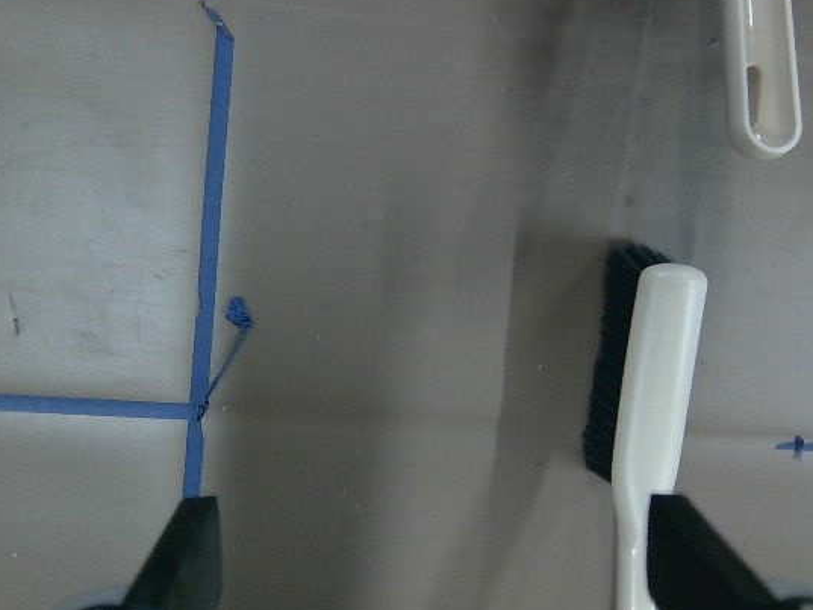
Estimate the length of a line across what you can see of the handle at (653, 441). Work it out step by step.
Real size: about 3.8 cm
Edge pixels: (615, 436), (679, 446)
Size in the image = sqrt((679 - 615)^2 + (446 - 436)^2) = 65 px
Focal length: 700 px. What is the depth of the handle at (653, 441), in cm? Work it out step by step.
Distance from the camera = focal length * real size / size in the image = 700 * 3.8 / 65 = 40.9 cm
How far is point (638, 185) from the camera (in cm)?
42.2
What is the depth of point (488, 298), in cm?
42.1
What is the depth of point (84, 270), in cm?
39.0
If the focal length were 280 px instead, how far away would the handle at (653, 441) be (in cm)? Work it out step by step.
Distance from the camera = focal length * real size / size in the image = 280 * 3.8 / 65 = 16.4 cm
